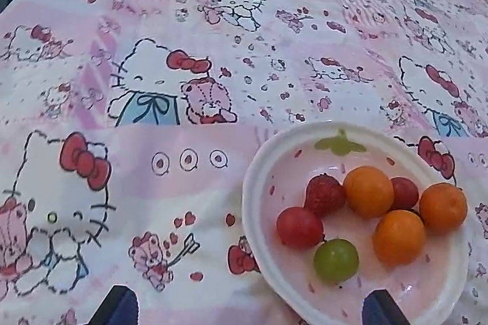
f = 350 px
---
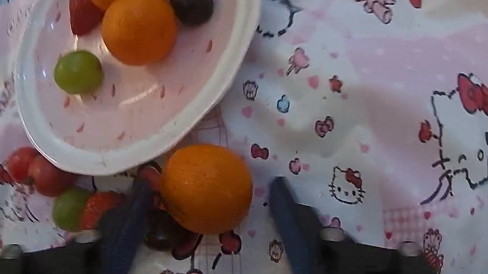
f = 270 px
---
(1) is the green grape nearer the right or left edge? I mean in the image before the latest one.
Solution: right
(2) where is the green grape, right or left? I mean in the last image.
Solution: left
